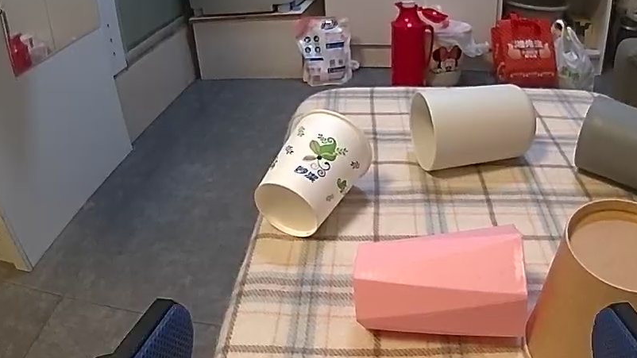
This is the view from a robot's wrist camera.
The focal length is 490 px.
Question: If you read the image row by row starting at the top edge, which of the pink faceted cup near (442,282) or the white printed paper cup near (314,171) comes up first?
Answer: The white printed paper cup.

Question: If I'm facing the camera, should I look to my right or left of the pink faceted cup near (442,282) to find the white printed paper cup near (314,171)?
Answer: Right.

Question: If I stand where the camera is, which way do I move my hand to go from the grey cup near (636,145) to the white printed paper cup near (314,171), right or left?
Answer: Left.

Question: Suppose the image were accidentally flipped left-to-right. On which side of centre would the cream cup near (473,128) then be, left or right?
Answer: Left.

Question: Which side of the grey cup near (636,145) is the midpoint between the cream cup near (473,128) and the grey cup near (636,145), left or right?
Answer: Left.

